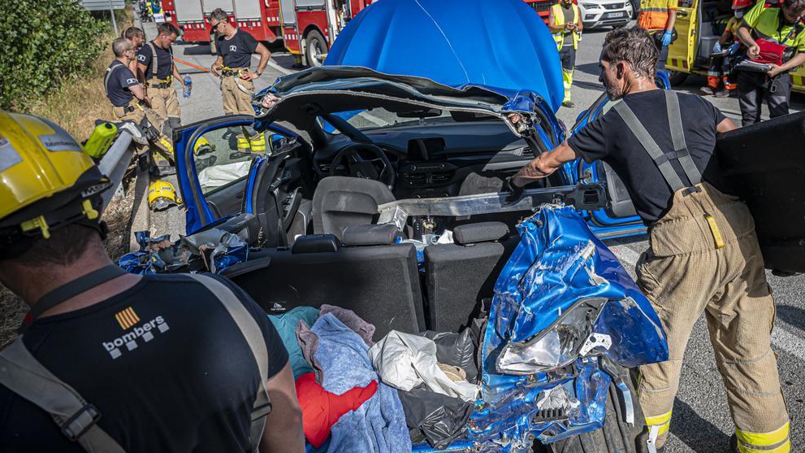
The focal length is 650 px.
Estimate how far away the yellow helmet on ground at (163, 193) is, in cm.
564.8
